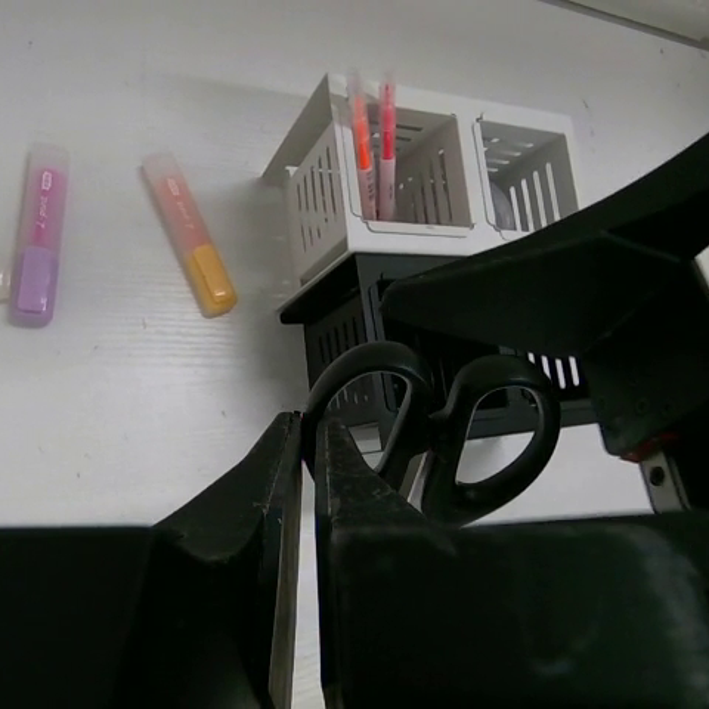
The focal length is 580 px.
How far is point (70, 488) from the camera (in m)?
0.348
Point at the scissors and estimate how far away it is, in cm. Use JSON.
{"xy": [424, 432], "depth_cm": 14.4}
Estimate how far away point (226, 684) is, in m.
0.063
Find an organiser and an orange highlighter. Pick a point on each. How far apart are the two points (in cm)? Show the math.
Organiser: pixel (513, 180), depth ≈ 43.3 cm
Orange highlighter: pixel (188, 232), depth ≈ 39.4 cm
Gap in the image plane ≈ 23.9 cm
Depth gap = 43.3 − 39.4 = 3.9 cm
Total distance = √(gap in the image plane² + depth gap²) = √(23.9² + 3.9²) = 24.2 cm
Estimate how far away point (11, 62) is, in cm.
38.0
